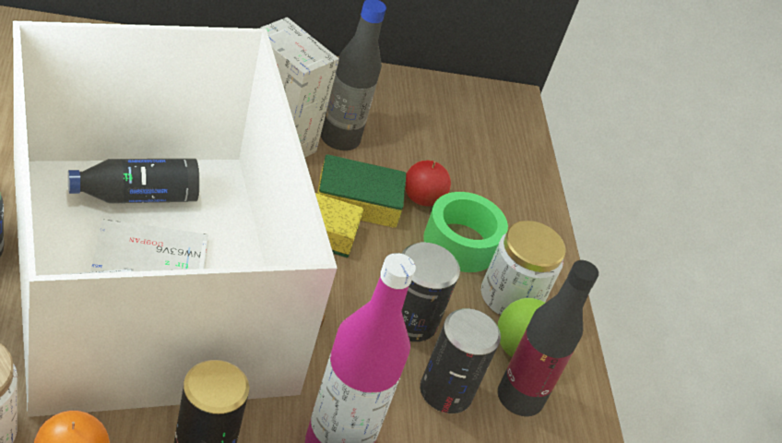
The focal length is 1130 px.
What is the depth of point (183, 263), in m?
1.389
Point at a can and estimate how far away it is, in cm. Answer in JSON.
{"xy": [459, 360], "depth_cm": 126.4}
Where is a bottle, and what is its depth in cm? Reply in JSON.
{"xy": [139, 180], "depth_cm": 141.7}
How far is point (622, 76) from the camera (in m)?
3.177
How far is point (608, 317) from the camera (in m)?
2.493
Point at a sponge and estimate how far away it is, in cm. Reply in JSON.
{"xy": [364, 188], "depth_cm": 151.7}
